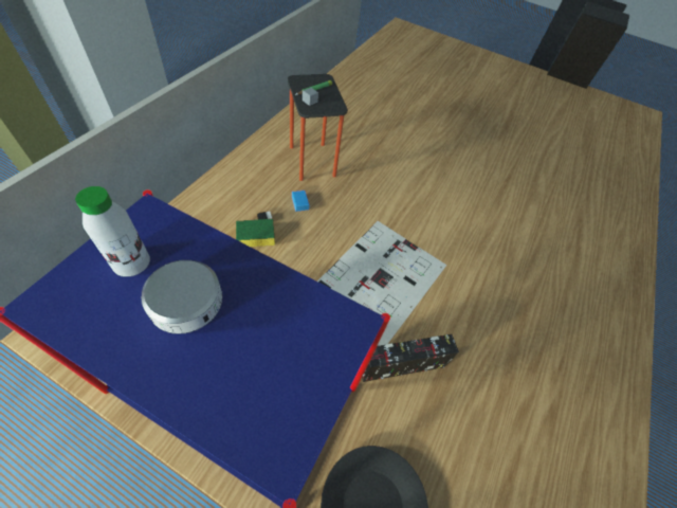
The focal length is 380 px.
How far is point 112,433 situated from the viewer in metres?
1.192

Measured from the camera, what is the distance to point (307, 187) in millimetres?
1040

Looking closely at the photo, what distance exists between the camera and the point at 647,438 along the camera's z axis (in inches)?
29.10

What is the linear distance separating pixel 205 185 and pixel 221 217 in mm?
122

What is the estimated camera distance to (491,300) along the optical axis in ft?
2.917

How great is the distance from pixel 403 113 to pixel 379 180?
1.165ft

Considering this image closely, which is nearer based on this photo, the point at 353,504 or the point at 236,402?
the point at 236,402

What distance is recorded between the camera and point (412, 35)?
5.394ft

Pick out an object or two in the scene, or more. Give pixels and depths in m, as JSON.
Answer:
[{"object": "block", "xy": [300, 200], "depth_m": 0.980}, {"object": "sponge", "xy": [255, 232], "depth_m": 0.890}, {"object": "bottle", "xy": [112, 232], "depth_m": 0.411}]

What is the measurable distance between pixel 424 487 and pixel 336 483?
6.08 inches

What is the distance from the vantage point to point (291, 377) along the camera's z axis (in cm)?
42.4

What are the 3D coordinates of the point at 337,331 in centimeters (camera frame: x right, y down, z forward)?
(-0.1, 9.5, 46.2)

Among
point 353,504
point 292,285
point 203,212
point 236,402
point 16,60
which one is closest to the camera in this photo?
point 236,402

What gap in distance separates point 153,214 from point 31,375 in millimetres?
1156

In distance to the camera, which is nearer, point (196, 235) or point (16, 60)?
point (196, 235)

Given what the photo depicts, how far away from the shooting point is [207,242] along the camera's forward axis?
51.8cm

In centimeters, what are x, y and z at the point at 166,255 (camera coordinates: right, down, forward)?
(-22.8, 0.2, 49.9)

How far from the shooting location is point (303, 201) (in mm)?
979
